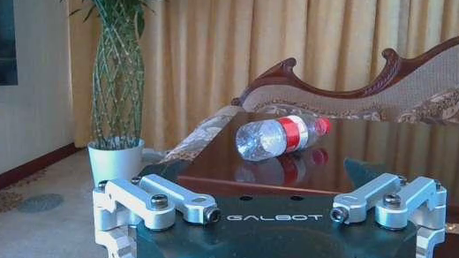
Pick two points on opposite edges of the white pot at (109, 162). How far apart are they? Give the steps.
True size ≈ 28.4 cm
Endpoints: (91, 164), (141, 161)
Apparent size = √((141 − 91)² + (164 − 161)²) = 50 px
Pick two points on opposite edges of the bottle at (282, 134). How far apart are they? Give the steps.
True size ≈ 5.7 cm
Endpoints: (280, 118), (286, 152)
Apparent size = √((286 − 280)² + (152 − 118)²) = 35 px
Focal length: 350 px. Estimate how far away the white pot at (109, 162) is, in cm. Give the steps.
Distance = focal length × true size / apparent size = 350 × 28.4 / 50 = 198.8 cm
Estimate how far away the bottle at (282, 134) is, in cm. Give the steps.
Distance = focal length × true size / apparent size = 350 × 5.7 / 35 = 57.0 cm
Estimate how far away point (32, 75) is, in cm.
242.5
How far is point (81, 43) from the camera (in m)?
2.786
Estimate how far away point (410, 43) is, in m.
2.463
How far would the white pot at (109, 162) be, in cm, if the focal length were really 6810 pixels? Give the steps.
Distance = focal length × true size / apparent size = 6810 × 28.4 / 50 = 3868.1 cm
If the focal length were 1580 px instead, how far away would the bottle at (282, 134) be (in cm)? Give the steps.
Distance = focal length × true size / apparent size = 1580 × 5.7 / 35 = 257.3 cm
